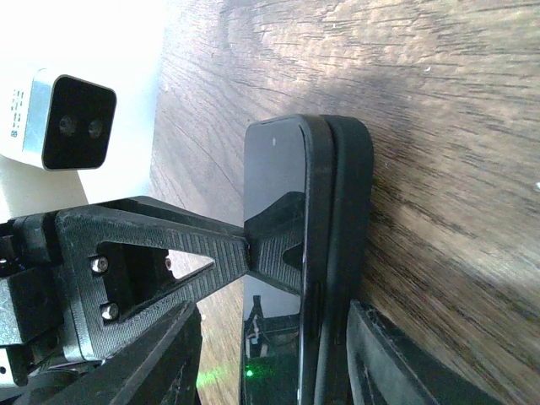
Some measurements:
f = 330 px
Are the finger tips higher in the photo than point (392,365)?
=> yes
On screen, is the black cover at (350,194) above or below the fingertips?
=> above
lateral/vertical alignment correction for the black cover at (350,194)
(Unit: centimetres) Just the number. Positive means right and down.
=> [2.1, -3.6]
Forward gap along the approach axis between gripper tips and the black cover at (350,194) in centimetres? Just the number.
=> 1.0
